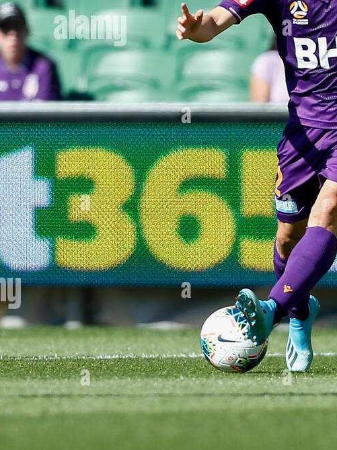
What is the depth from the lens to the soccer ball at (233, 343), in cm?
621.9
